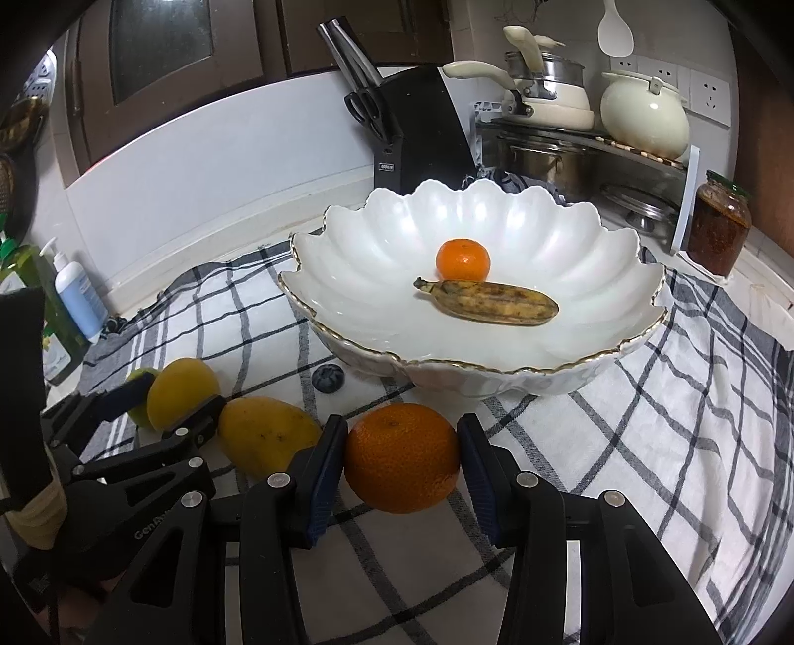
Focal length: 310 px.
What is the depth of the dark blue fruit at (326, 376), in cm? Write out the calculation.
Physical size ≈ 2.1 cm
Opposite edges: (317, 367), (339, 389)
Size in the image = √((339 − 317)² + (389 − 367)²) = 31 px
Depth = focal length × physical size / size in the image = 310 × 2.1 / 31 = 21.0 cm
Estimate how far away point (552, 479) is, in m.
0.139
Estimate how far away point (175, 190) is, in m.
0.328
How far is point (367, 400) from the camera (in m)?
0.194
